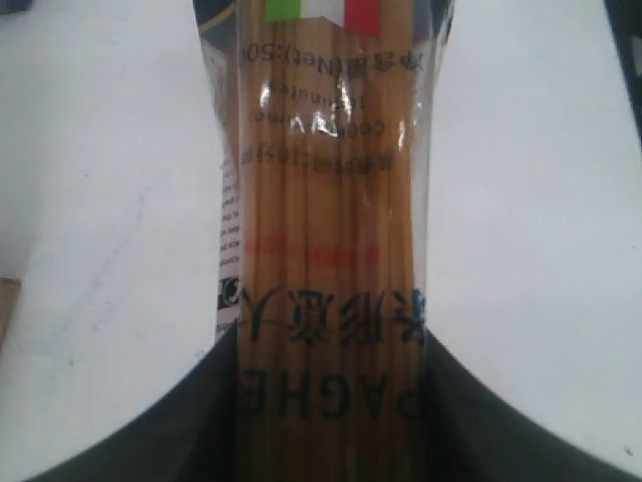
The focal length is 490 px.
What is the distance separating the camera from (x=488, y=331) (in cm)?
23.3

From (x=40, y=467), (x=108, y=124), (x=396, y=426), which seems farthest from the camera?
(x=108, y=124)

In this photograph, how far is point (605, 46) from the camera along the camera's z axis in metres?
0.278

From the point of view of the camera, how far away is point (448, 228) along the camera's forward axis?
246 millimetres

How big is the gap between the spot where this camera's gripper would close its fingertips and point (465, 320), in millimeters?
133

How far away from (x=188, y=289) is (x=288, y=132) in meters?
0.163

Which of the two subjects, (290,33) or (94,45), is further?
(94,45)

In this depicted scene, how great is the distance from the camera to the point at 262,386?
3.21 inches

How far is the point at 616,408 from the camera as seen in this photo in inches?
8.80

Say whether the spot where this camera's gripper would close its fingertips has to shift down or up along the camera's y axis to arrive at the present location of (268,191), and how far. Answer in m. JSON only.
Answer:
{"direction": "up", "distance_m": 0.037}

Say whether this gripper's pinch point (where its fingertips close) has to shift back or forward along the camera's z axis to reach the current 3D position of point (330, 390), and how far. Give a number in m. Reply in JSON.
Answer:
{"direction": "back", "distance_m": 0.038}

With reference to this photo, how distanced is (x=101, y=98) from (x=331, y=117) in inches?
8.39

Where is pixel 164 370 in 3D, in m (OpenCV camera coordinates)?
(-0.070, 0.067, 0.222)

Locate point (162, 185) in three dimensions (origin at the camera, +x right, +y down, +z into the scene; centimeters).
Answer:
(-7.9, -1.7, 24.9)

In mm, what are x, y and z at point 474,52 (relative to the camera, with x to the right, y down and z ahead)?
(86, -92, 276)

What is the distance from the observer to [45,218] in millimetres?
243

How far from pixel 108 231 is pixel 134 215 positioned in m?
0.014

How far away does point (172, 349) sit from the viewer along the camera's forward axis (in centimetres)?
22.5

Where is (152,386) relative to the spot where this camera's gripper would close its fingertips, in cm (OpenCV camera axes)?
(-7.6, 4.2, 10.1)

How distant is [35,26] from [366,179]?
270 millimetres

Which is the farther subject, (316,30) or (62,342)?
(62,342)

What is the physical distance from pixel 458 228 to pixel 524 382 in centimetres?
7.6

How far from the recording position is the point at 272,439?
0.070 metres

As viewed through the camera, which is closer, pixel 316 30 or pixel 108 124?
pixel 316 30

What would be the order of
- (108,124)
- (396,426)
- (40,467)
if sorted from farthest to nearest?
(108,124)
(40,467)
(396,426)

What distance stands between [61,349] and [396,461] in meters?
0.209

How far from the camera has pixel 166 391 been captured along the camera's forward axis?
0.220m
